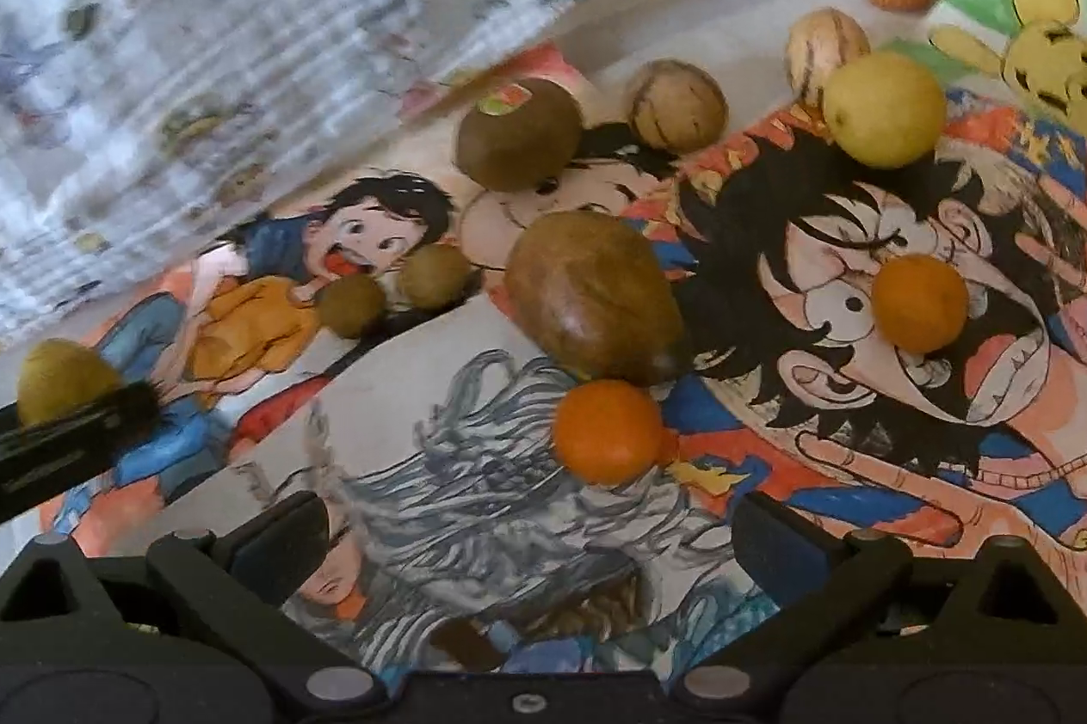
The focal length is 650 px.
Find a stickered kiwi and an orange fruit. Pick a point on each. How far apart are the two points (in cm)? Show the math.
Stickered kiwi: at (519, 130), depth: about 28.0 cm
Orange fruit: at (609, 431), depth: about 19.2 cm
Gap in the image plane: about 12.6 cm
Depth gap = 28.0 - 19.2 = 8.8 cm
Distance = sqrt(gap in the image plane^2 + depth gap^2) = sqrt(12.6^2 + 8.8^2) = 15.4 cm
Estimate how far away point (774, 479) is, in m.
0.189
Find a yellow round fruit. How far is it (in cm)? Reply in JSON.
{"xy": [885, 108], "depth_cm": 24.0}
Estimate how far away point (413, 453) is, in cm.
22.1
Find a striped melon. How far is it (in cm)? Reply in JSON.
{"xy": [824, 48], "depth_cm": 27.5}
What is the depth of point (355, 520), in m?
0.212
